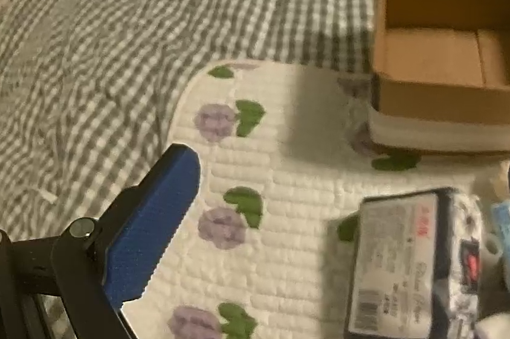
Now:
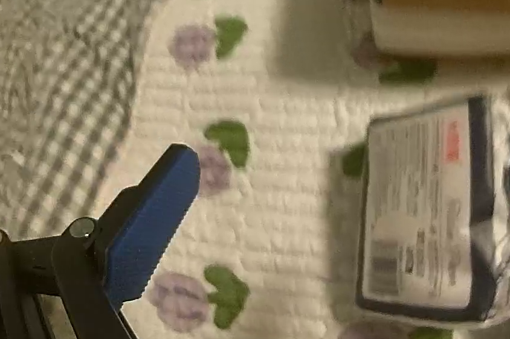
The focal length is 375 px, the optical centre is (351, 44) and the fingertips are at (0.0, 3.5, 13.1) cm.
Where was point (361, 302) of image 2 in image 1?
[347, 336]
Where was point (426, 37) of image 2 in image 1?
[412, 136]
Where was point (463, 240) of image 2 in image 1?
[427, 292]
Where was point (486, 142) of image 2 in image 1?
[448, 223]
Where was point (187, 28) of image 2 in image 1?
[211, 106]
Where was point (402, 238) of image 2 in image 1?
[382, 289]
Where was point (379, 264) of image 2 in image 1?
[363, 307]
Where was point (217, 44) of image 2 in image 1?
[237, 124]
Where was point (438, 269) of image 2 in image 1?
[407, 312]
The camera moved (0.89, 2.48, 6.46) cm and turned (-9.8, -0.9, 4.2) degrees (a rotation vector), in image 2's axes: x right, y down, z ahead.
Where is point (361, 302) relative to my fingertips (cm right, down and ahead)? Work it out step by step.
Match in image 1: (347, 336)
Lens distortion: too large to triangulate
Depth ≈ 16.4 cm
Right of the camera ≈ 0.6 cm
Down from the camera ≈ 13.7 cm
From the fingertips = (right, down, depth) - fingertips = (0.6, 13.7, 16.4) - (0.0, 3.5, 13.1) = (0.6, 10.2, 3.3) cm
Would the fingertips close on that exact spot? no
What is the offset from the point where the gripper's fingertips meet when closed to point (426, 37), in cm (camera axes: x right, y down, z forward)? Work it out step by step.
Match in image 1: (412, 136)
Lens distortion: too large to triangulate
Depth ≈ 24.7 cm
Right of the camera ≈ 5.1 cm
Down from the camera ≈ -0.4 cm
From the fingertips = (right, down, depth) - fingertips = (5.1, -0.4, 24.7) - (0.0, 3.5, 13.1) = (5.1, -3.9, 11.6) cm
Would the fingertips close on that exact spot? no
